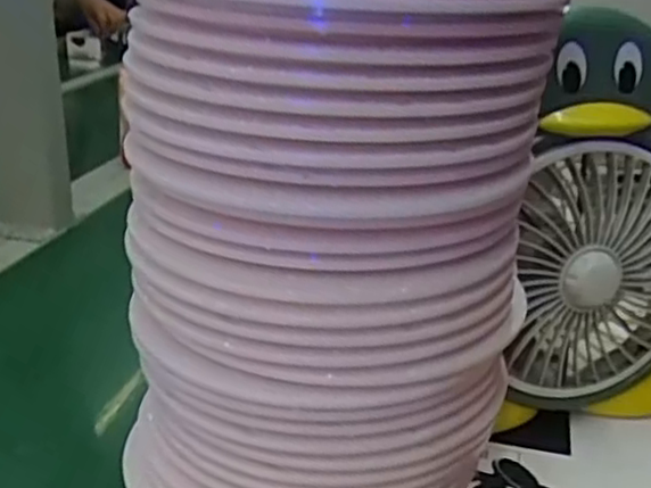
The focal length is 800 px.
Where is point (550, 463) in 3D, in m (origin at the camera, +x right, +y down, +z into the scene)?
(0.154, 0.151, 0.544)

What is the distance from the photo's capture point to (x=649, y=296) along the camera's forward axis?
56.6 cm

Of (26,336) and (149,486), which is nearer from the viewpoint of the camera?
(149,486)

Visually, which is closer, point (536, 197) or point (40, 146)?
point (536, 197)

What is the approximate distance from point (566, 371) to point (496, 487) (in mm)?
141

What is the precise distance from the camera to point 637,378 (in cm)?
58.6

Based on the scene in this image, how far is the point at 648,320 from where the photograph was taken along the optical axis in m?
0.574

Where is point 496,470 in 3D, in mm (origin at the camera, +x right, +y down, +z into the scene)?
(117, 155, 542)

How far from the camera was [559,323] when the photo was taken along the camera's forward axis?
0.555 m

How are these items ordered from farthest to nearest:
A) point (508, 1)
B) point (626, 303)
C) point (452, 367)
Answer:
point (626, 303), point (452, 367), point (508, 1)

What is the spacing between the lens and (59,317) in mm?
899

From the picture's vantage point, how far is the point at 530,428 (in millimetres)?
565

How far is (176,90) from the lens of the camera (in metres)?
0.422

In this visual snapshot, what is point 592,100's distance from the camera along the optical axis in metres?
0.510

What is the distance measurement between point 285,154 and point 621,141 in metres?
0.248

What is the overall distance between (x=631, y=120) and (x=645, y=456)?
0.791 feet

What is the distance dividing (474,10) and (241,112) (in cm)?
15.7

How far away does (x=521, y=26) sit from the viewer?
1.020 feet

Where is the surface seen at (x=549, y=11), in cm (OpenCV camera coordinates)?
(8.9, -9.3, 31.9)

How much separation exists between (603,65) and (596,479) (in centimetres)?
27.5

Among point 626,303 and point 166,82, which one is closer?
point 166,82

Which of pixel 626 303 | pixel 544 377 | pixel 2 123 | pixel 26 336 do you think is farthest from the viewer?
pixel 2 123

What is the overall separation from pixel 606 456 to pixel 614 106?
24.4 centimetres
